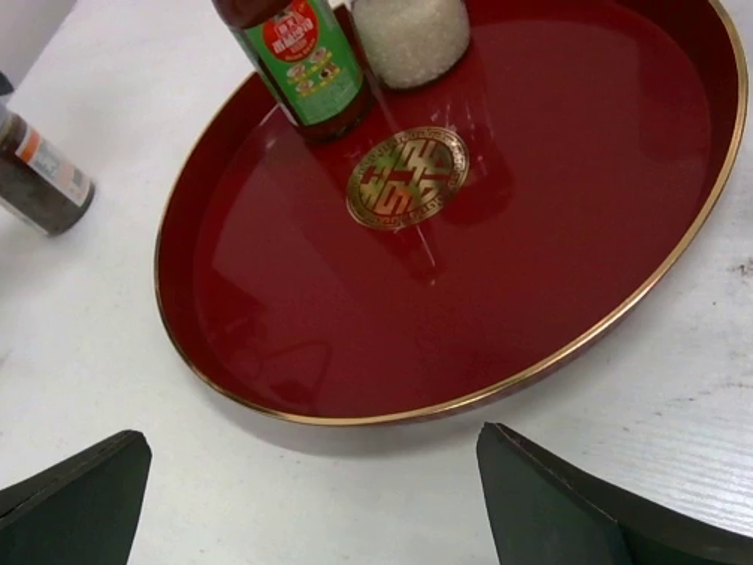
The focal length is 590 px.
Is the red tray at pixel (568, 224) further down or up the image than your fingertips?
Up
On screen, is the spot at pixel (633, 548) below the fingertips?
Yes
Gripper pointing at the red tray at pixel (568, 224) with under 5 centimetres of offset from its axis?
No
